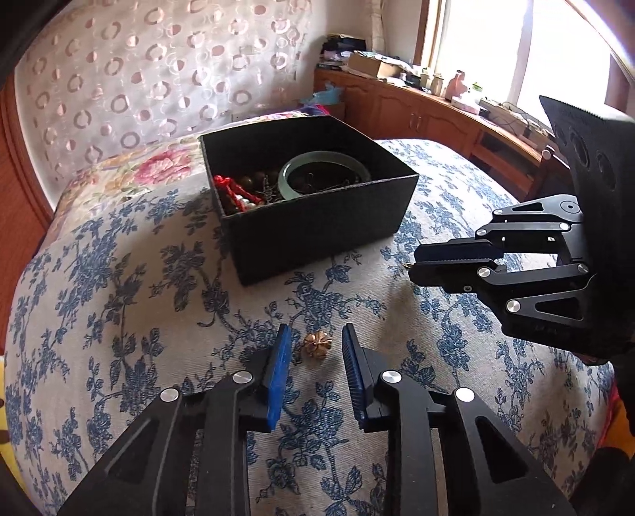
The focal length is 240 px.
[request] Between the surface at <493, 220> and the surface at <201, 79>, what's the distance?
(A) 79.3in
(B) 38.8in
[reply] (A) 79.3in
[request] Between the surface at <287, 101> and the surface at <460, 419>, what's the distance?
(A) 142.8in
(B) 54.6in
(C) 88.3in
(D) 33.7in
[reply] (C) 88.3in
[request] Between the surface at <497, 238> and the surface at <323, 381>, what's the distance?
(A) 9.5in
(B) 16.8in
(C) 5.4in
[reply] (C) 5.4in
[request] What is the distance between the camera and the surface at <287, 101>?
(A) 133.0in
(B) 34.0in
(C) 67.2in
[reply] (C) 67.2in
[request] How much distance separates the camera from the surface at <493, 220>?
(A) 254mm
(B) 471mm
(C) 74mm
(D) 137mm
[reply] (D) 137mm
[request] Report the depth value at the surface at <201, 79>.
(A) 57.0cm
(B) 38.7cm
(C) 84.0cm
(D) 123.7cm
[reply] (D) 123.7cm
